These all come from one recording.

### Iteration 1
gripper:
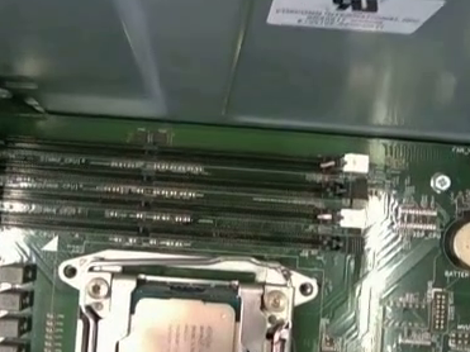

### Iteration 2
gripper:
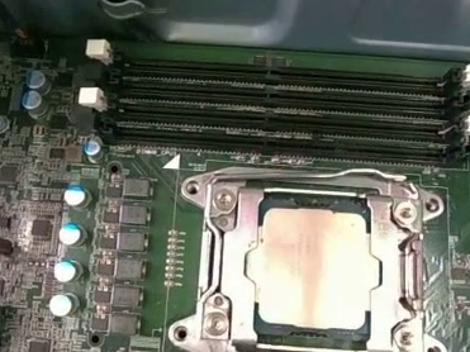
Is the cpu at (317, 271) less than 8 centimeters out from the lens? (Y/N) N.
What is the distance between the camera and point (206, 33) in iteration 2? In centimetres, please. 21.5 centimeters.

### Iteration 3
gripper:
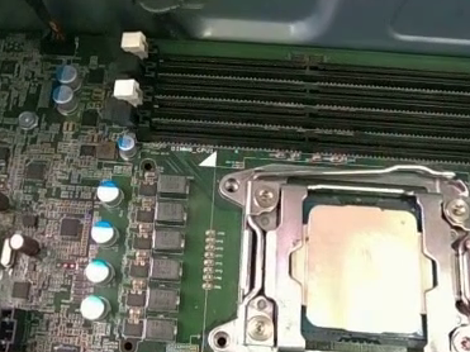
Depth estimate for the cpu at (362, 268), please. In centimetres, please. 17.7 centimeters.
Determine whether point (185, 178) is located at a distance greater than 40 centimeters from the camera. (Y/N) N.
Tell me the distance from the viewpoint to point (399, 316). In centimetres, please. 17.2 centimeters.
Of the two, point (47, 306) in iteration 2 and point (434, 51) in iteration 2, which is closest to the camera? Point (47, 306) in iteration 2.
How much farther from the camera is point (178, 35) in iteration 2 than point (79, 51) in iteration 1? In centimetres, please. 8.2 centimeters.
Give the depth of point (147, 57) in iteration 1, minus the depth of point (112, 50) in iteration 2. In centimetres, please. -6.5 centimeters.
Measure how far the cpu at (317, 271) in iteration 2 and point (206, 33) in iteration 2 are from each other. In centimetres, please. 10.8 centimeters.
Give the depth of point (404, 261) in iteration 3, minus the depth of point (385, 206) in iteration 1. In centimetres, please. -3.1 centimeters.
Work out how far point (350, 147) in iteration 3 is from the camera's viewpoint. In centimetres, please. 19.5 centimeters.
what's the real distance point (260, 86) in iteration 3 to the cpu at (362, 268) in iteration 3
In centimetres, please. 8.0 centimeters.
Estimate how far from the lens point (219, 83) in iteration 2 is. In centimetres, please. 21.1 centimeters.
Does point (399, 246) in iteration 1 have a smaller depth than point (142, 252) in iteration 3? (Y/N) N.
